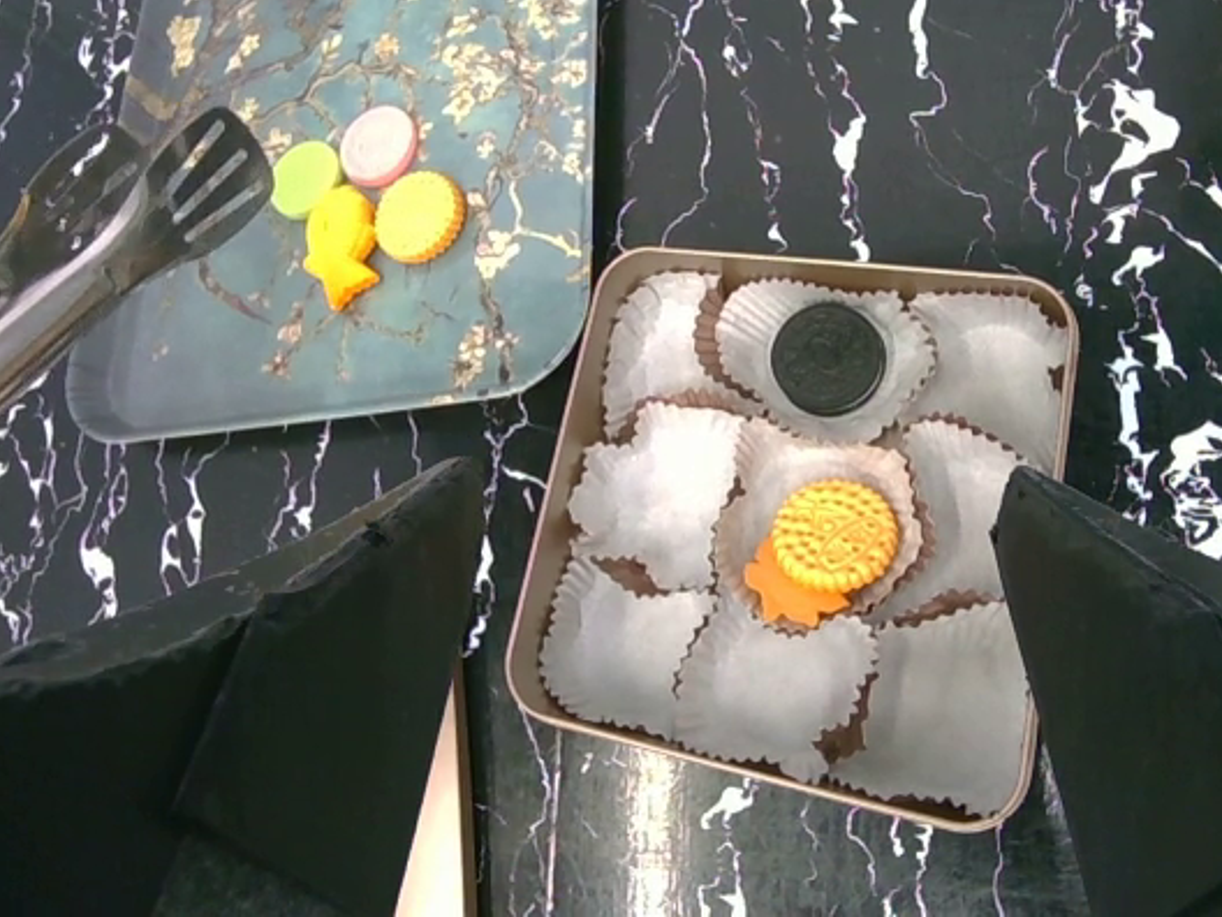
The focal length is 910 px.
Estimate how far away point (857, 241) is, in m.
0.401
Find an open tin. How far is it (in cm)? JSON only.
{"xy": [568, 503], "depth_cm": 36.0}
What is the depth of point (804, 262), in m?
0.350
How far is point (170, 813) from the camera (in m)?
0.070
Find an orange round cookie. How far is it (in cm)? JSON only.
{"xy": [832, 536], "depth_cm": 34.4}
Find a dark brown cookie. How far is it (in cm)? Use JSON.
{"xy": [827, 357], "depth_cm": 37.2}
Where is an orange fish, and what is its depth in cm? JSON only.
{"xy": [339, 248], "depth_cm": 45.3}
